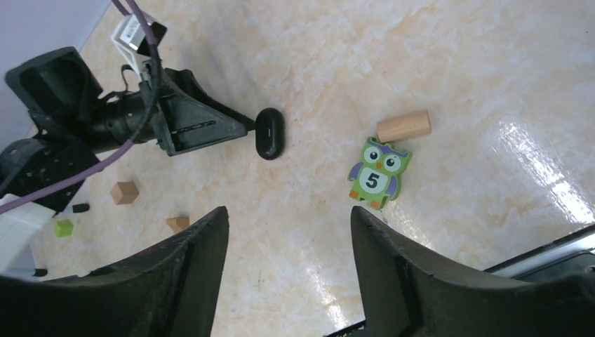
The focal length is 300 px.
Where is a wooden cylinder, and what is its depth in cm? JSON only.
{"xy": [403, 126], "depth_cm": 30.5}
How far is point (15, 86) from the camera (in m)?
0.296
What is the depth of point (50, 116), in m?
0.309
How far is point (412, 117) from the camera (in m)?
0.302
